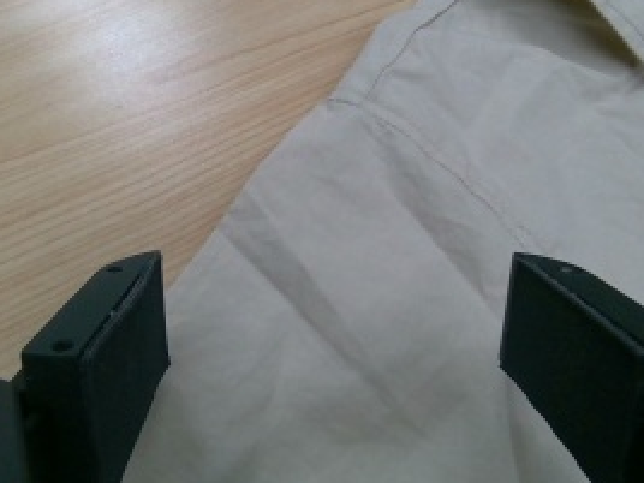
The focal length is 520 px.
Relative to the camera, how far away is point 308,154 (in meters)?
0.14

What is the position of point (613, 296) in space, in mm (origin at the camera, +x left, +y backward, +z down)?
(-44, -82, 9)

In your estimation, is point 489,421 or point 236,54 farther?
point 236,54

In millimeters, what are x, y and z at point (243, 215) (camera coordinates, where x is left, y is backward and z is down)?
(20, -132, -7)

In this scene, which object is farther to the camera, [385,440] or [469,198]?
[469,198]

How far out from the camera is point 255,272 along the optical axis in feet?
0.42

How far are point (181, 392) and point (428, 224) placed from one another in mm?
75

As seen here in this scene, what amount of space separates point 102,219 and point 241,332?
1.97 inches

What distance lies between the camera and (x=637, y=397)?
6.8 centimetres

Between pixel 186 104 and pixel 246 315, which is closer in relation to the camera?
pixel 246 315

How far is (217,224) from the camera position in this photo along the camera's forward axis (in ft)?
0.45

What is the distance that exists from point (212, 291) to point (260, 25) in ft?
0.35

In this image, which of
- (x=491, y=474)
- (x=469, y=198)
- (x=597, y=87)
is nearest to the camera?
(x=491, y=474)

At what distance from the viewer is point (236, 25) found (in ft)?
0.60

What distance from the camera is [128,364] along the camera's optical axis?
0.252 ft

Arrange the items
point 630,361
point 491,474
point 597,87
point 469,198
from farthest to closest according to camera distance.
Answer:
1. point 597,87
2. point 469,198
3. point 491,474
4. point 630,361

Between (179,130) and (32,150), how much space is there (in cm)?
4.2

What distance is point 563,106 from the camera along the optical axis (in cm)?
16.7

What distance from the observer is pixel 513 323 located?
0.10 m

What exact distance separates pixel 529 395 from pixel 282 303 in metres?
0.06

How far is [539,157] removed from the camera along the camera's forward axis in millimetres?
157

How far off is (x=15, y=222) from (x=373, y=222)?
94 millimetres

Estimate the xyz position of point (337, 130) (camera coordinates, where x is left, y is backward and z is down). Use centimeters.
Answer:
(-0.4, -14.6, -3.0)
